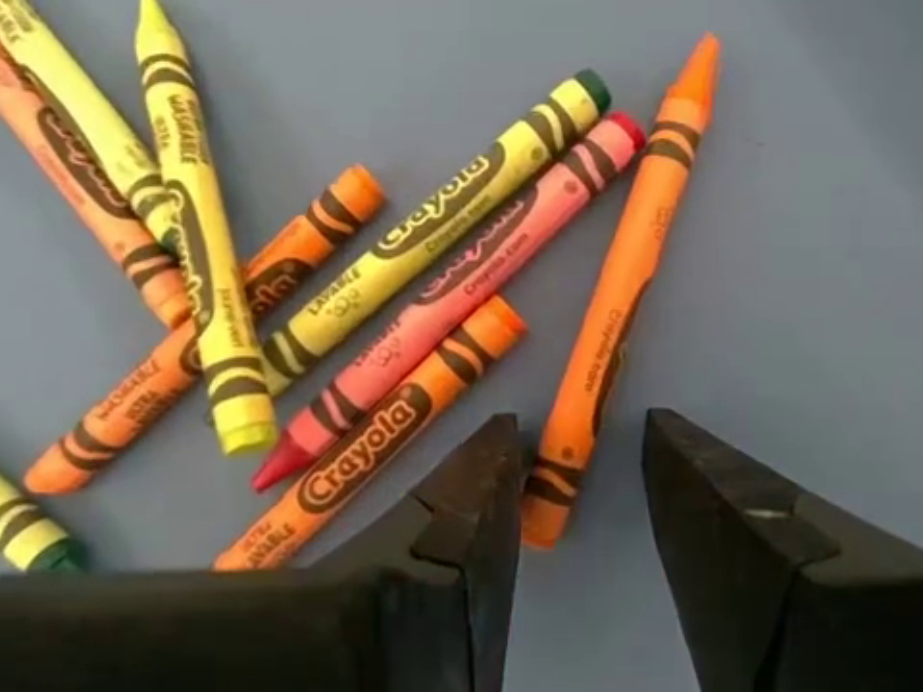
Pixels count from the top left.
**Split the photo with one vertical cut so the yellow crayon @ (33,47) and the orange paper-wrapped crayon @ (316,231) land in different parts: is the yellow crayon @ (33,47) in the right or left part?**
Left

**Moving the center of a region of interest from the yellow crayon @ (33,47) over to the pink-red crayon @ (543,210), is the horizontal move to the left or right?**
Right

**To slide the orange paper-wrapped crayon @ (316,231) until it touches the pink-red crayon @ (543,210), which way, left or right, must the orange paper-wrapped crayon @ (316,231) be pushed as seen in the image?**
Right

